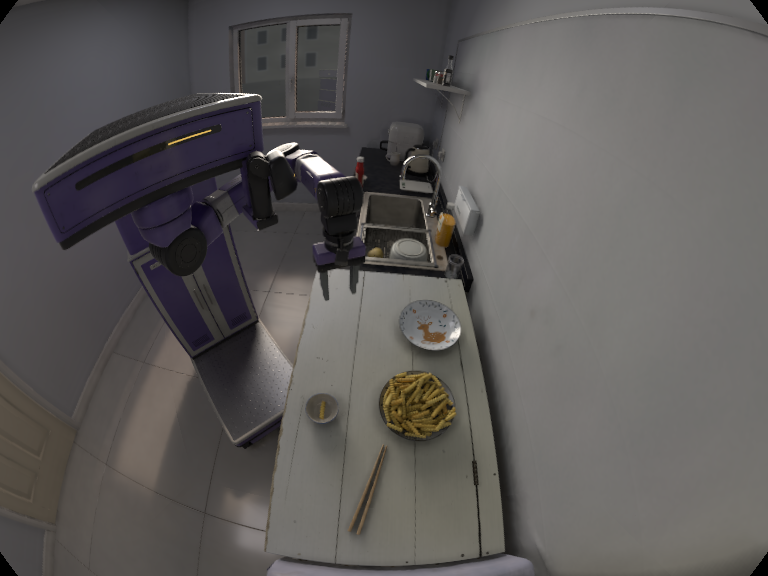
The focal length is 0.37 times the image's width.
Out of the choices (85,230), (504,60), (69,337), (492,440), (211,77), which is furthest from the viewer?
(211,77)

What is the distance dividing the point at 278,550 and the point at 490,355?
0.863 m

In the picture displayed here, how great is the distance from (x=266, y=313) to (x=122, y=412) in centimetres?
131.5

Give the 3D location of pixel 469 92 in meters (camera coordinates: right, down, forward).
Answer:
(0.446, -1.019, 1.171)

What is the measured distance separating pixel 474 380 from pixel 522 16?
126.5 cm

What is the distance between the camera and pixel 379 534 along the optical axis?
461mm

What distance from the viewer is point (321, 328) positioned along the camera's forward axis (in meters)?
0.865

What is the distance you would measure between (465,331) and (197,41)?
10.694 ft

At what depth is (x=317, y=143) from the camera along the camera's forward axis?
2392mm

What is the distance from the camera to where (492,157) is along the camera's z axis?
0.965 meters

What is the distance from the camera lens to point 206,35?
1.465m

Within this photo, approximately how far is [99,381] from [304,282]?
1.887 m

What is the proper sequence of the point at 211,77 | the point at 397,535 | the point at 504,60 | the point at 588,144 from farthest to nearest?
the point at 211,77
the point at 504,60
the point at 397,535
the point at 588,144

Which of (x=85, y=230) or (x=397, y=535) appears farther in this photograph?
(x=397, y=535)

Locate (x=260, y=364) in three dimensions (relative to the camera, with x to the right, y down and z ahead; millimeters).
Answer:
(-679, 421, 1404)

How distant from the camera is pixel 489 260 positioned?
0.985 metres

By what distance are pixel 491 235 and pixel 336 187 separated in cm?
69.5

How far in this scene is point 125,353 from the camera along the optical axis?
1434mm

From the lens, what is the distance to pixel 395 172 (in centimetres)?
199.9

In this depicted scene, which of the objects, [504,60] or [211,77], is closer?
[504,60]

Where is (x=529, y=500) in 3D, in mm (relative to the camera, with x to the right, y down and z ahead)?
(363, 530, 492)

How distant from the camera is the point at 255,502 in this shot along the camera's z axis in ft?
3.340

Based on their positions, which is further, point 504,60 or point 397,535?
point 504,60
